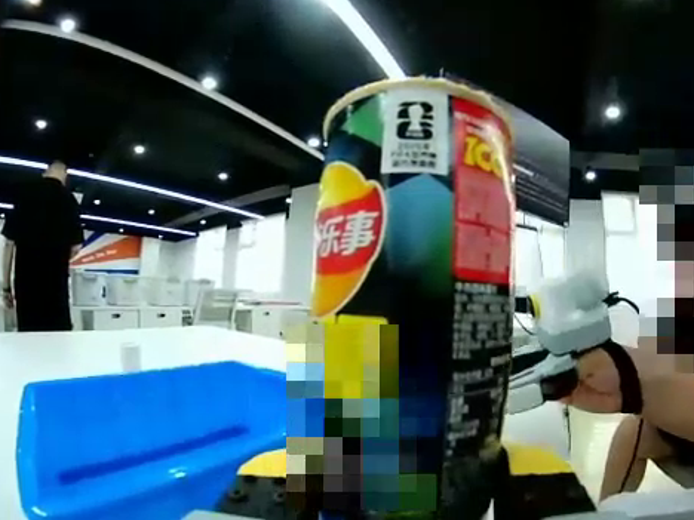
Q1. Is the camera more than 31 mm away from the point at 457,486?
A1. Yes.

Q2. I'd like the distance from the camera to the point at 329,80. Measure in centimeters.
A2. 258.4 cm.

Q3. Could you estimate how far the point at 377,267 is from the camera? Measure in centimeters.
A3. 7.3 cm.

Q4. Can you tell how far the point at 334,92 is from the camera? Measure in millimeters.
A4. 2751 mm.

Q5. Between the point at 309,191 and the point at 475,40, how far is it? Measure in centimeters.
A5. 327.8 cm.

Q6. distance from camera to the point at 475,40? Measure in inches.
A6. 73.1 in.

